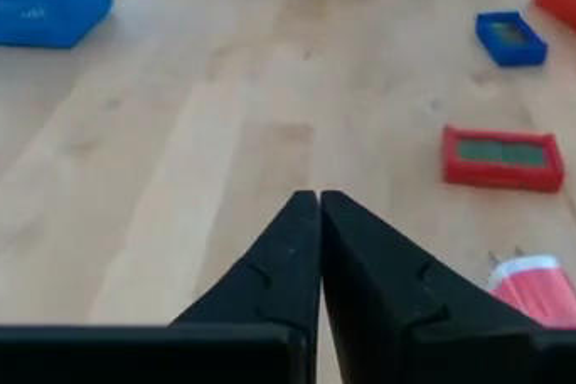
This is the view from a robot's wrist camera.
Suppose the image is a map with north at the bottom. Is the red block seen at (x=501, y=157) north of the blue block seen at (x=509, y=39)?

yes

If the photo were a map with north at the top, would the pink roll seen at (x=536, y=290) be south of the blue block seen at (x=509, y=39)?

yes

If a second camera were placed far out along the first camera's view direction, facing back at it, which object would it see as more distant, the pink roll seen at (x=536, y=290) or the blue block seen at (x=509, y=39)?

the pink roll

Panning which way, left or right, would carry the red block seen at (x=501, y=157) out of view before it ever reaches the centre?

left

